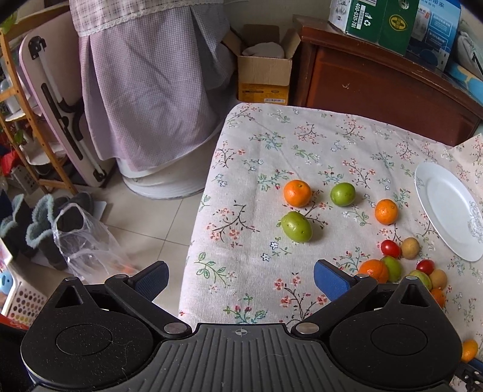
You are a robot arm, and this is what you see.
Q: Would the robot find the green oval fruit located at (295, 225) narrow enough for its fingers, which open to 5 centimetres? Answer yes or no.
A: yes
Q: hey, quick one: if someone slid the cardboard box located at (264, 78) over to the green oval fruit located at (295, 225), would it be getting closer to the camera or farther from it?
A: closer
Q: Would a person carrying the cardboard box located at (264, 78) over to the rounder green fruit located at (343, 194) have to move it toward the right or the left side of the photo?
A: right
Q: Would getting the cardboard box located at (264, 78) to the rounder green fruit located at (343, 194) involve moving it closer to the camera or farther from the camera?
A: closer
